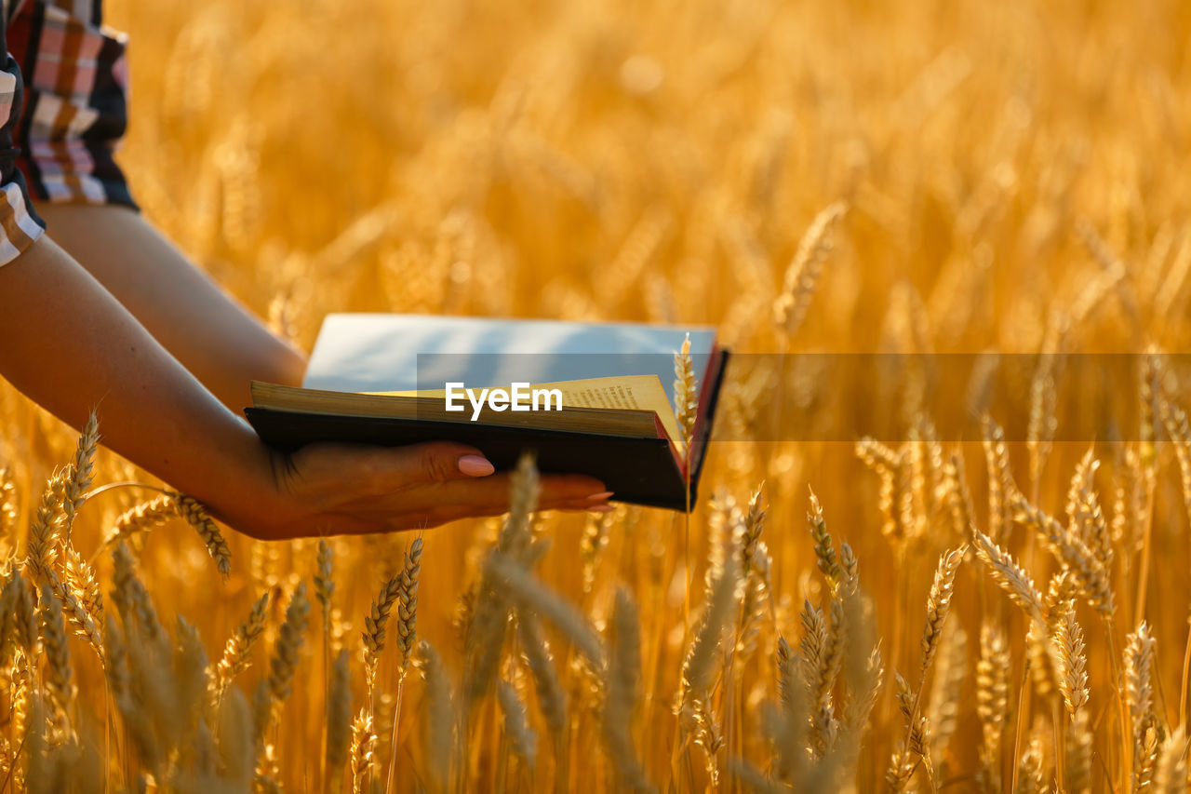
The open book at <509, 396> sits six hundred eighty-five millimetres from the camera.
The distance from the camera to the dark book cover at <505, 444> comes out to six hundred forty-five millimetres.
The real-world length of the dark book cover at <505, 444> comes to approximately one hundred ninety-five millimetres.
